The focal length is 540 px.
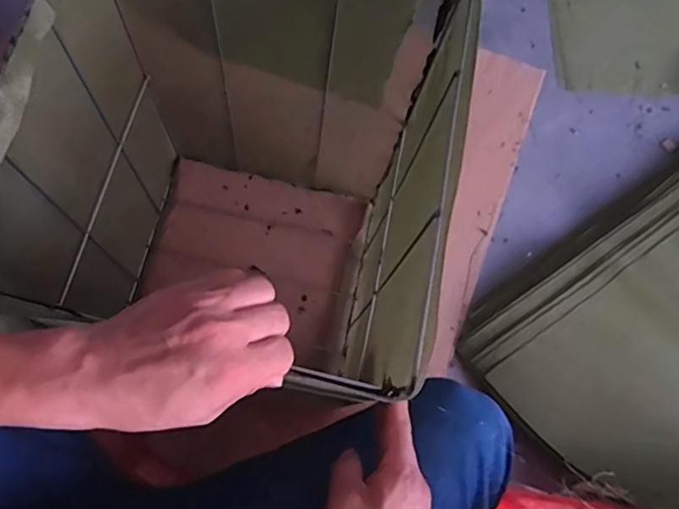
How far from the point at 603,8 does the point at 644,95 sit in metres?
0.22

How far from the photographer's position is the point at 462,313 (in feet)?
3.31

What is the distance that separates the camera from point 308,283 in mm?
987

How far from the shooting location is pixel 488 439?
0.55 m

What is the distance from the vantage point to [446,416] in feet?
1.81

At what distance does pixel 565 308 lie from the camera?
0.99 m

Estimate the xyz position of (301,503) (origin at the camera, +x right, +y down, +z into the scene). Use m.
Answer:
(-0.038, 0.235, 0.518)

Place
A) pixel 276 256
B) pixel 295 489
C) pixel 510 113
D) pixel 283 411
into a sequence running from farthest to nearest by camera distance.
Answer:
pixel 510 113 → pixel 276 256 → pixel 283 411 → pixel 295 489

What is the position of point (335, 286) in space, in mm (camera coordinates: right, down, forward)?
(-11, 57, 991)

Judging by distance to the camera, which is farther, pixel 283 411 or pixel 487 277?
pixel 487 277

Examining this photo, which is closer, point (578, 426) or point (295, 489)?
point (295, 489)

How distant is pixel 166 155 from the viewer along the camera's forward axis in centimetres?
98.1

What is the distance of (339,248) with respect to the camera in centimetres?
101.2

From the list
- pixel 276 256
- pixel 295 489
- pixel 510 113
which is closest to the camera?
pixel 295 489

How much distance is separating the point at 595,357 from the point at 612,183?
359mm

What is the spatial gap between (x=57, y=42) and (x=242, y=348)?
0.39m

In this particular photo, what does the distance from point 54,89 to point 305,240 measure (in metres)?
0.57

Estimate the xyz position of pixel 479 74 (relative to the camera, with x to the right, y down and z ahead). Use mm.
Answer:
(283, -374, 1145)

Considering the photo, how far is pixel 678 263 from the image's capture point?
1.06 metres

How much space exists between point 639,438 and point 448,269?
379mm

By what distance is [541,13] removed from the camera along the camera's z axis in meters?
1.22

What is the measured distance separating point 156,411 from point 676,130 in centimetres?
121.3

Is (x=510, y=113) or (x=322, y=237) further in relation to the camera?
(x=510, y=113)
